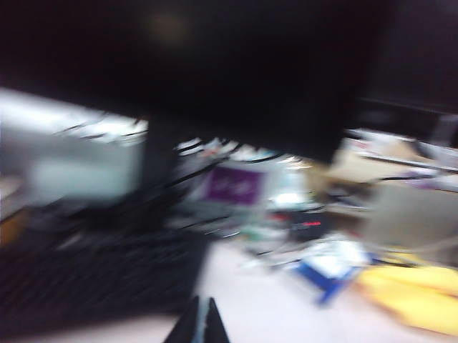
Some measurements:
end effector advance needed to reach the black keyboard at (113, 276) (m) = 0.27
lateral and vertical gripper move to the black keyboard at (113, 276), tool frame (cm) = left 17; down 28
